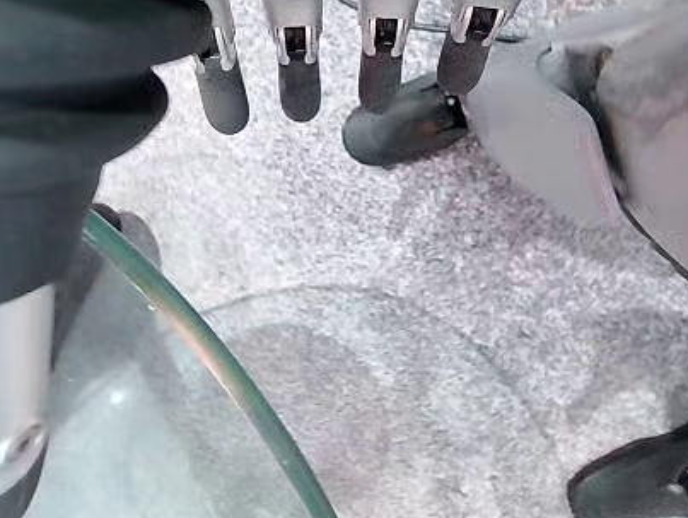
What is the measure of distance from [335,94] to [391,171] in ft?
0.31

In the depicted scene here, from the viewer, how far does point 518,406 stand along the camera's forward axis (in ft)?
1.89

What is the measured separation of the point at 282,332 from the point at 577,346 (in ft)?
1.00

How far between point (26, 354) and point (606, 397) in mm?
600

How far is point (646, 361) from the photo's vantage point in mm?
553

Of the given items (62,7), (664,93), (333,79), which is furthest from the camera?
(333,79)

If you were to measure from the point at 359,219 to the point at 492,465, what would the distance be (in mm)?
298

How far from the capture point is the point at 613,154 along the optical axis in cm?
15.9

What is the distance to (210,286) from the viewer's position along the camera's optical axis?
59.0 cm

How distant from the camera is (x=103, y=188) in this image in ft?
1.91

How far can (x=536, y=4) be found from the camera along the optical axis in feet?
1.58

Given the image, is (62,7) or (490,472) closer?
(62,7)

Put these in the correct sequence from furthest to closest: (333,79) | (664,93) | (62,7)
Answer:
1. (333,79)
2. (664,93)
3. (62,7)

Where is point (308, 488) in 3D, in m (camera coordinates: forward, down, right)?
(0.177, 0.073, -0.012)

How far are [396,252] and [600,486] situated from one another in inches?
12.05

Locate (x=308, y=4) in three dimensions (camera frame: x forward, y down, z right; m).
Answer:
(0.129, -0.063, -0.009)

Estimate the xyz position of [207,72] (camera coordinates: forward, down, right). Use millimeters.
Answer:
(128, -45, -34)

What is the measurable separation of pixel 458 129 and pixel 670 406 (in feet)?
1.15

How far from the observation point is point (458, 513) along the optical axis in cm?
61.0

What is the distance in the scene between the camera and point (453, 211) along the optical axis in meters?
0.54

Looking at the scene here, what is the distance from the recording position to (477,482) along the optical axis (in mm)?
600

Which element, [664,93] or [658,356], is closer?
[664,93]
